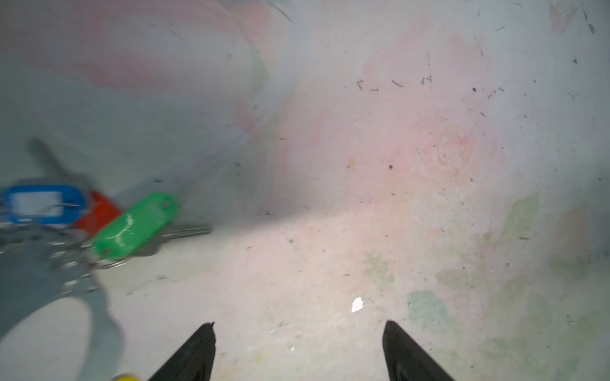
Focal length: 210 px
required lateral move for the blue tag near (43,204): Left
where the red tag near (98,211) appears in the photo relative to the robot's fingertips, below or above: Above
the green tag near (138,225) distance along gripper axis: 2.1 inches
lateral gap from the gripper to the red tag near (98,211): 4.9 inches to the left
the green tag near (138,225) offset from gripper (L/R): 3.8 inches to the left
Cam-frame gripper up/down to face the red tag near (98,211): Up
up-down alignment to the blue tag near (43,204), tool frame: 1.3 inches up
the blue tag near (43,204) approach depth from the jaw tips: 2.3 inches
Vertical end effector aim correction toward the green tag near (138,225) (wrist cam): Up
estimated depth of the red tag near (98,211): 5.4 inches
